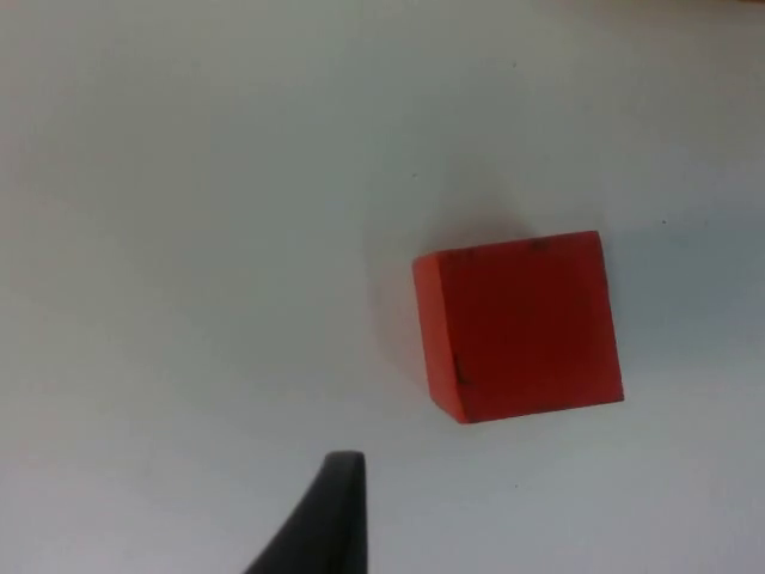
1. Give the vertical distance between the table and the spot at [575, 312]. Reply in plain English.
It's 5 centimetres up.
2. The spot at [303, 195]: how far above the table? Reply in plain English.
Its height is 0 centimetres.
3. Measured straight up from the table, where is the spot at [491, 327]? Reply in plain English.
Its height is 5 centimetres.
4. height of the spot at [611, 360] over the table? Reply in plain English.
Its height is 5 centimetres.
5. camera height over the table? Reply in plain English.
It's 25 centimetres up.
